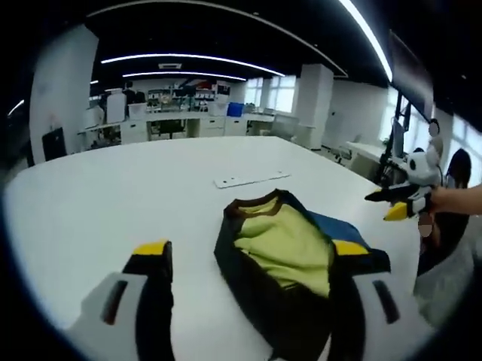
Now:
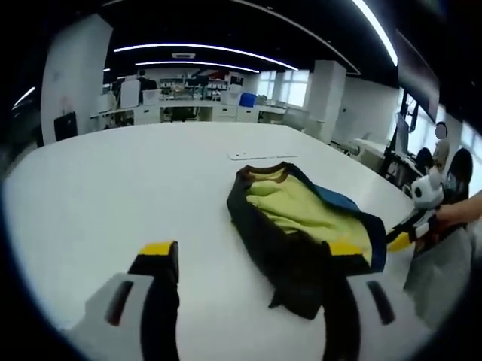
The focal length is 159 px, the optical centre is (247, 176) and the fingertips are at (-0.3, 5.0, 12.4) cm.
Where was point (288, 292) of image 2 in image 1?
[286, 348]
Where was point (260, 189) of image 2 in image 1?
[251, 229]
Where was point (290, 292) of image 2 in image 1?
[287, 348]
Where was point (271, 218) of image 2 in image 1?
[264, 267]
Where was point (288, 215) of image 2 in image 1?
[284, 260]
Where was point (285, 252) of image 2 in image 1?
[281, 307]
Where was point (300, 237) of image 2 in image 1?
[300, 292]
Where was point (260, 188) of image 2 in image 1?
[252, 227]
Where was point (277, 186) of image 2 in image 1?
[270, 220]
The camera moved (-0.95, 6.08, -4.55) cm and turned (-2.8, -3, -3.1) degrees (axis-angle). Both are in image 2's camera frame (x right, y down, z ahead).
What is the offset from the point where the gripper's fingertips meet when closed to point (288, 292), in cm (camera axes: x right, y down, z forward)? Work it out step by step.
Same point in image 1: (286, 348)
Lens distortion: too large to triangulate
Depth ≈ 14.8 cm
Right of the camera ≈ 4.9 cm
Down from the camera ≈ 13.9 cm
Offset = (right, down, depth) − fingertips = (4.9, 13.9, 14.8) − (-0.3, 5.0, 12.4) = (5.2, 8.9, 2.4) cm
Between the fingers? no
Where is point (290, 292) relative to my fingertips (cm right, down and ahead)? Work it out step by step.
Same point in image 1: (287, 348)
Lens distortion: too large to triangulate
Depth ≈ 14.8 cm
Right of the camera ≈ 5.1 cm
Down from the camera ≈ 13.9 cm
Offset = (right, down, depth) − fingertips = (5.1, 13.9, 14.8) − (-0.3, 5.0, 12.4) = (5.4, 8.9, 2.4) cm
Between the fingers? no
